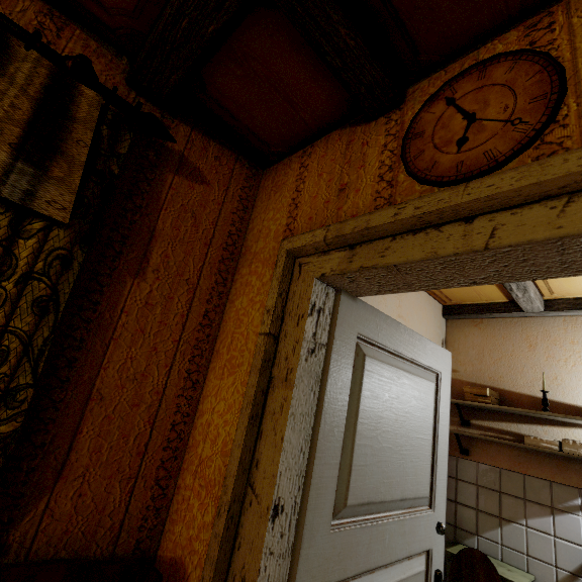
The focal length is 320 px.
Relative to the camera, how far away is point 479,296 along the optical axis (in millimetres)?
3053

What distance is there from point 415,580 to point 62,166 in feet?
7.06

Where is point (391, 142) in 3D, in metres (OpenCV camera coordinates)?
(0.38, -0.56, 1.19)

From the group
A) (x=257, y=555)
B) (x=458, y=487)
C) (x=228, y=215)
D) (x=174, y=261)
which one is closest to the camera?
(x=257, y=555)

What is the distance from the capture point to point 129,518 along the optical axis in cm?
127

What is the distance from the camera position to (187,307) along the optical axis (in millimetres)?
1502

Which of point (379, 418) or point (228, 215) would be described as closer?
point (379, 418)

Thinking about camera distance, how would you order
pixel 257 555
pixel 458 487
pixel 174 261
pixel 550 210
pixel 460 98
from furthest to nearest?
1. pixel 458 487
2. pixel 174 261
3. pixel 460 98
4. pixel 257 555
5. pixel 550 210

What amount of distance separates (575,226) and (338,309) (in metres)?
0.74

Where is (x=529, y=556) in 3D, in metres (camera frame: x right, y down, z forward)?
(1.81, 2.00, 2.42)

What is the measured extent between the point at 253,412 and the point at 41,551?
80 cm

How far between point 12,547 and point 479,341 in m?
3.50

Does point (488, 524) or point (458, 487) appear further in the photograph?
point (458, 487)

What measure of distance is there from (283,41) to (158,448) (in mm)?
1680

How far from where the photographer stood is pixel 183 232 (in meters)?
1.52

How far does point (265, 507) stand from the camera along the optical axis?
101 cm

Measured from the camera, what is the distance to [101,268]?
1.28 metres

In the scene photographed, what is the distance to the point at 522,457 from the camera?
8.68 feet

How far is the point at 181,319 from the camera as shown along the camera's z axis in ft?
4.85

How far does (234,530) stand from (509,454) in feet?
8.86

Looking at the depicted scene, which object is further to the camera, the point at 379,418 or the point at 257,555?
the point at 379,418

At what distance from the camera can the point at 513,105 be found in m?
0.88

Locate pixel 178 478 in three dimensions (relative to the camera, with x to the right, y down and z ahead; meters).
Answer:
(-0.48, 0.80, 1.41)
